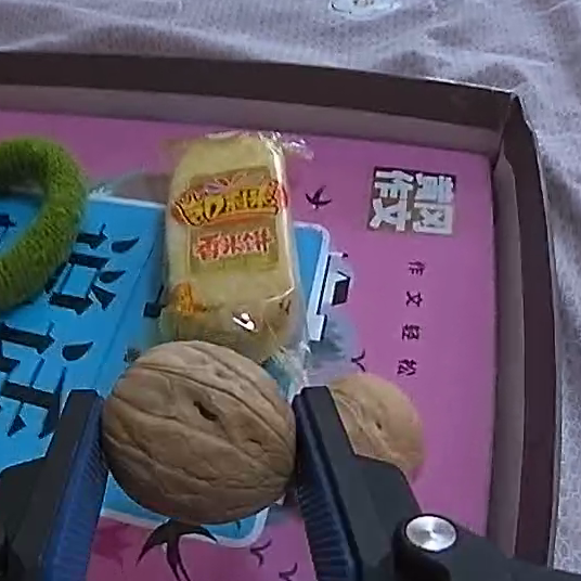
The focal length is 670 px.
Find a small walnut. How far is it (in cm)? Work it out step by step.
Position in the image: (194, 425)
Opposite edges: (102, 433), (294, 433)
Size in the image = 294 − 102 = 192 px
True size ≈ 3.2 cm
Distance from the camera = focal length × true size ÷ size in the image = 670 × 3.2 ÷ 192 = 11.2 cm
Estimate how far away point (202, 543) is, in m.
0.16
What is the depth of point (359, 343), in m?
0.20
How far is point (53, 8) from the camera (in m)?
0.34
